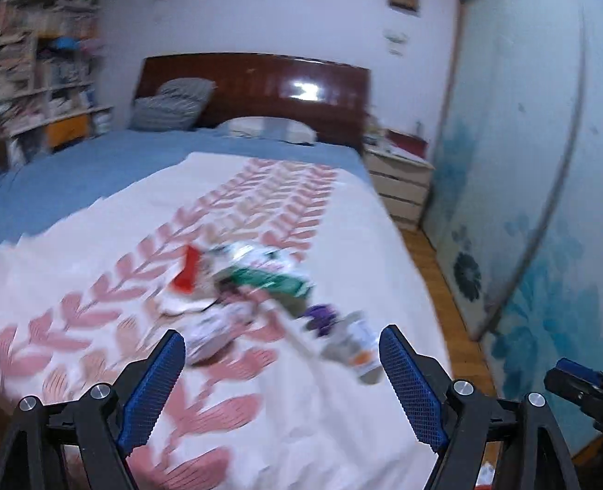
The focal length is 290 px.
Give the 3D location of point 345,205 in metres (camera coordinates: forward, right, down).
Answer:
(0.807, 0.126, -0.113)

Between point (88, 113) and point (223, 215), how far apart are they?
2.06 m

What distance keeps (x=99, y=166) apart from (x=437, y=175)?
206.6cm

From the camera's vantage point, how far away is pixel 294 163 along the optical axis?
3.622ft

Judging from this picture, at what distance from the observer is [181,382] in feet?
0.77

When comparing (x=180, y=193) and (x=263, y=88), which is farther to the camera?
(x=263, y=88)

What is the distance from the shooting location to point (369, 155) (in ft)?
5.77

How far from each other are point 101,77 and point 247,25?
4.680ft

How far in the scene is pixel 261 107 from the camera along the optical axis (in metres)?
1.85

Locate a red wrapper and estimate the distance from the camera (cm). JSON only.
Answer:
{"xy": [186, 272], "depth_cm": 37.1}

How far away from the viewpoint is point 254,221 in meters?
0.64

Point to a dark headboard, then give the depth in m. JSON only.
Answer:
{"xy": [280, 87], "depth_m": 1.813}

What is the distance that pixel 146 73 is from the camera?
1779mm

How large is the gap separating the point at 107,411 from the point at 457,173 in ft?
6.24

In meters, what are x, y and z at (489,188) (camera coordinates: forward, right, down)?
(1.179, 0.940, -0.291)

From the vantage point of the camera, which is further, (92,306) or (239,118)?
(239,118)

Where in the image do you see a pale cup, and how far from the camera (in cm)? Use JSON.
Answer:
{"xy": [351, 345], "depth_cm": 28.5}

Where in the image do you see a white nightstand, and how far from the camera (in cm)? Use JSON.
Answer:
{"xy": [402, 184], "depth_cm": 183.0}

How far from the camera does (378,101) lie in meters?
1.90

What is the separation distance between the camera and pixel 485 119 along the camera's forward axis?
1236mm
